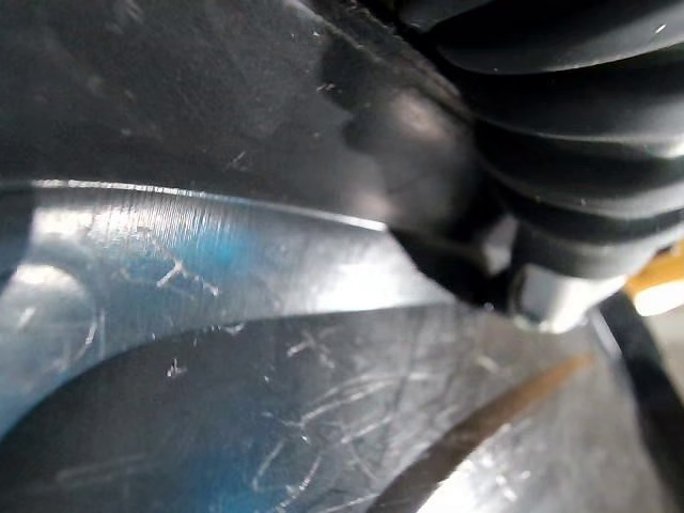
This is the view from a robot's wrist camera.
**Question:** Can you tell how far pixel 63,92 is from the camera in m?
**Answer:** ~0.066 m

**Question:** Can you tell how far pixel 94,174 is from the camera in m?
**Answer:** ~0.090 m

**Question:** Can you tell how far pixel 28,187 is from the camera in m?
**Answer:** ~0.074 m

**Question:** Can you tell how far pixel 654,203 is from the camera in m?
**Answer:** ~0.065 m

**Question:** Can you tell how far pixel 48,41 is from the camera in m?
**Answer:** ~0.050 m

